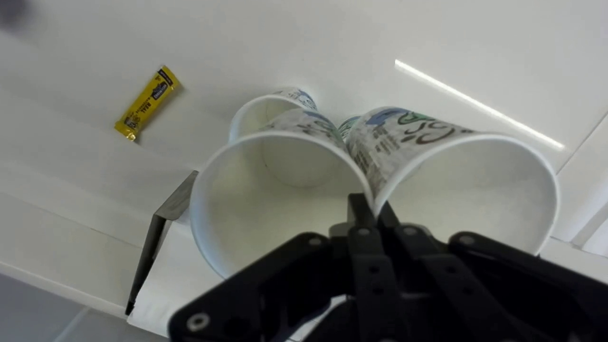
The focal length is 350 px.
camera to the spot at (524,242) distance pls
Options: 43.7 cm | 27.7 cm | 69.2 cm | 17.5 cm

17.5 cm

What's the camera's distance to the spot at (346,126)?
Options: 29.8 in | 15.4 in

15.4 in

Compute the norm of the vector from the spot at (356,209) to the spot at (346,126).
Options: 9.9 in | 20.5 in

9.9 in

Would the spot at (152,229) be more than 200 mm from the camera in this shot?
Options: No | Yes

Yes

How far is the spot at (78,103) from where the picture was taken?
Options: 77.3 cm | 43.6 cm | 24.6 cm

43.6 cm

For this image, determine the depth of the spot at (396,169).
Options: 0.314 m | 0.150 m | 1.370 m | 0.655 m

0.150 m

